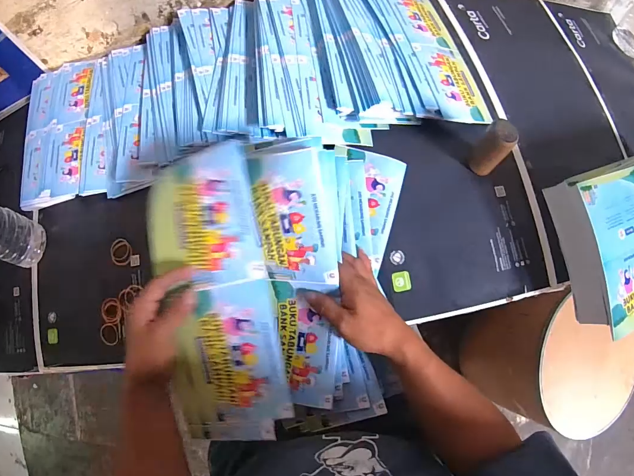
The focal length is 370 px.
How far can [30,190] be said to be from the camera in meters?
0.495

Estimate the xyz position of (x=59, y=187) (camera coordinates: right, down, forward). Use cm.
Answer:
(-43.9, -9.4, 51.3)

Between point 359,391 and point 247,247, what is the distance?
0.223 meters

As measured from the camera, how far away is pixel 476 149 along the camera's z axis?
483mm

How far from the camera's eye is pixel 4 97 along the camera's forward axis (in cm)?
57.0

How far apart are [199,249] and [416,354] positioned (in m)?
0.264

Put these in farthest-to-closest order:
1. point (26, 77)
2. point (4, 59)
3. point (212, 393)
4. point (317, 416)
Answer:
1. point (26, 77)
2. point (4, 59)
3. point (317, 416)
4. point (212, 393)

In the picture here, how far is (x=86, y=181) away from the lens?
521 mm

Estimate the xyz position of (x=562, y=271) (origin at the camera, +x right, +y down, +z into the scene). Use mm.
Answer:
(385, 45, 475)

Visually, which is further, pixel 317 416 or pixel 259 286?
pixel 317 416

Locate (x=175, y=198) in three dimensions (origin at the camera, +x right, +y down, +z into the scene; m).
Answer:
(-0.161, -0.047, 0.396)

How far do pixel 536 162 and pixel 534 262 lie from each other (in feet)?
0.534

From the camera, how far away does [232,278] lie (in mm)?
375

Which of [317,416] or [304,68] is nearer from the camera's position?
[317,416]

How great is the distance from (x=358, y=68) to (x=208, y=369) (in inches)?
18.38

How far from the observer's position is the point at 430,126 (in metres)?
0.542

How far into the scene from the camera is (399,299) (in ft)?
1.566

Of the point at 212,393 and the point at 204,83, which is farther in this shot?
the point at 204,83

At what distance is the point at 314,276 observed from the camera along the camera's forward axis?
0.415 metres

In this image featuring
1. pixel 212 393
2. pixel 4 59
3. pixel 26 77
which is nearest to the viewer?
pixel 212 393

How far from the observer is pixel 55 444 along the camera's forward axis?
114.7 centimetres

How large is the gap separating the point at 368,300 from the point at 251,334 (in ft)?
0.430

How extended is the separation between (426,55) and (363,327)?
0.444m
